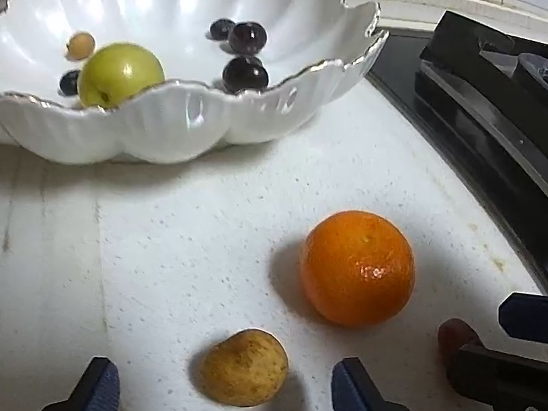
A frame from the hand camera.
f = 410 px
[request] If the small tan fruit at [242, 372] were slid straight toward the green fruit at [115, 72], would it move left or right across the image?
[reply] Left
[request] If both were the same real size, which would look bigger in the photo: the green fruit at [115, 72] or the small tan fruit at [242, 372]?
[reply] The small tan fruit
[request] Which direction, left or right from the camera's perspective, does the green fruit at [115, 72] travel if someone pushes it directly away from the small tan fruit at [242, 372]?
[reply] Left
